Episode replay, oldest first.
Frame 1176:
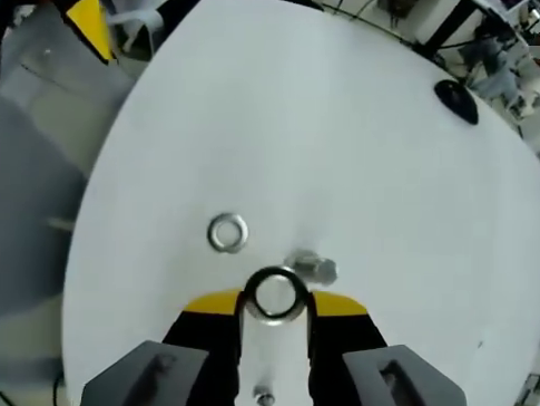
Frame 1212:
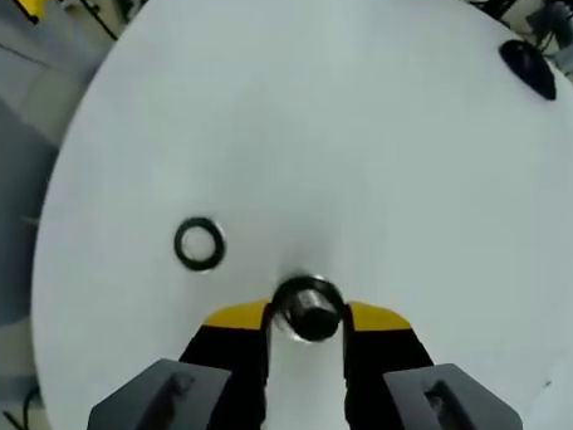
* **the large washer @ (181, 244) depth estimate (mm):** 167
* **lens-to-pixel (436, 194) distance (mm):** 176
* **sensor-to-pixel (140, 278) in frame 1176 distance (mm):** 191
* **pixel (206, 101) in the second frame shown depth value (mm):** 178
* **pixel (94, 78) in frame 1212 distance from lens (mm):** 177
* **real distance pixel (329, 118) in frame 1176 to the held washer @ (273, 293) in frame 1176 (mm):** 192
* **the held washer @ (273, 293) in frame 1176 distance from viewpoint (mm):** 205
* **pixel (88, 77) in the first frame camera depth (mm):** 174
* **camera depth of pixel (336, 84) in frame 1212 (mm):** 182
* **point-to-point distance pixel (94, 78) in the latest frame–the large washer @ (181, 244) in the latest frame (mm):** 183
